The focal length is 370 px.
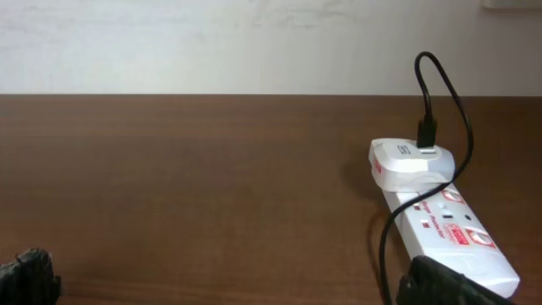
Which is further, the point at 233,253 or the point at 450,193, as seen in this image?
the point at 450,193

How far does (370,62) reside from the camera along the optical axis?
23.73 inches

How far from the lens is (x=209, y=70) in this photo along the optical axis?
59.9cm

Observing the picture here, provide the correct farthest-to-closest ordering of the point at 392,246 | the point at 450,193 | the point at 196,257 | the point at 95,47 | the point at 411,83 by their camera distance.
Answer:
the point at 411,83 > the point at 95,47 > the point at 450,193 > the point at 392,246 > the point at 196,257

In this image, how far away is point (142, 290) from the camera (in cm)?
28.5

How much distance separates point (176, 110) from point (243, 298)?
35.3cm

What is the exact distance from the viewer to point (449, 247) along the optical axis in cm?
30.6

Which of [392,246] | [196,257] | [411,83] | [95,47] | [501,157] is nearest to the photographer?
[196,257]

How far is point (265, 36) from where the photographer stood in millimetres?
573

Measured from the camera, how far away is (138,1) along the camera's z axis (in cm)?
53.6

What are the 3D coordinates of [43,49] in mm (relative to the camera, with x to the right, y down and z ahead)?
(-377, -171, 566)

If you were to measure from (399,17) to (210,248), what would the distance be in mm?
449

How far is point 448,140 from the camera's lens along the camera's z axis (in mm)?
507

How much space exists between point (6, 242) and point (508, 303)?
382mm

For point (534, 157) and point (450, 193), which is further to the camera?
point (534, 157)

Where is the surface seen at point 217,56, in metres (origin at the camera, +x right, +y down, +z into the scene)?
(-0.088, -0.157, 0.587)

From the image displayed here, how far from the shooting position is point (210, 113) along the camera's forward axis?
0.554m

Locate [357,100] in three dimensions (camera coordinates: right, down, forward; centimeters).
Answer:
(13.9, -8.5, 61.2)

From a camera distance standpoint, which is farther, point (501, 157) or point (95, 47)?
point (95, 47)

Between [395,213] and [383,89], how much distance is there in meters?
0.328

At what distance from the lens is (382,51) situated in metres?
0.593

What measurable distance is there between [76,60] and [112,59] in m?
0.063

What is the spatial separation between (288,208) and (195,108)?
0.871 feet
